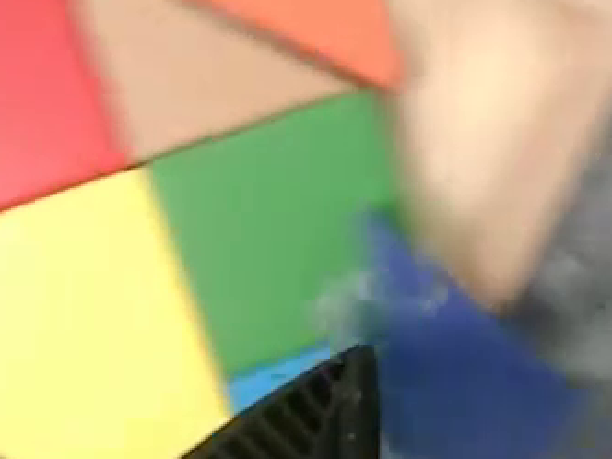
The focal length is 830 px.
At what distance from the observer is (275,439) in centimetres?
10.6

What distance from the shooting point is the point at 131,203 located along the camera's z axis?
5.40 inches

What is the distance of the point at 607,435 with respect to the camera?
0.148 m

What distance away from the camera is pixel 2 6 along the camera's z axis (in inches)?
5.38

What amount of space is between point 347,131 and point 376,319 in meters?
0.030

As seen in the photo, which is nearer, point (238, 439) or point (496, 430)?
point (238, 439)

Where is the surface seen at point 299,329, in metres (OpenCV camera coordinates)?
(-0.001, 0.016, 0.134)

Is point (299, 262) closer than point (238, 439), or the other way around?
point (238, 439)

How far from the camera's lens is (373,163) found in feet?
0.430

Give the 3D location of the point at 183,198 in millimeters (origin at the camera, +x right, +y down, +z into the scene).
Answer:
(-19, -5, 132)

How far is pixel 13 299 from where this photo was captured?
13.9 centimetres

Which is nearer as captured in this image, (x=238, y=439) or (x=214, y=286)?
(x=238, y=439)

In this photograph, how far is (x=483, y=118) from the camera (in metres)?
0.141

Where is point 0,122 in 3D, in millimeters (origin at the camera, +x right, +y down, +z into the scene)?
(-46, -16, 138)

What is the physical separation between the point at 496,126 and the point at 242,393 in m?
0.062

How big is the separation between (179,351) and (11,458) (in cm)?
3.1

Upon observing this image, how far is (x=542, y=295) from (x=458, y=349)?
2.5cm

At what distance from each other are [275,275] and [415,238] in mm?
24

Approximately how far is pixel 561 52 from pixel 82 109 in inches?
3.10

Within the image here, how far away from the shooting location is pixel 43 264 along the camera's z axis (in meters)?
0.139

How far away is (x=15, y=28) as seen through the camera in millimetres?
137
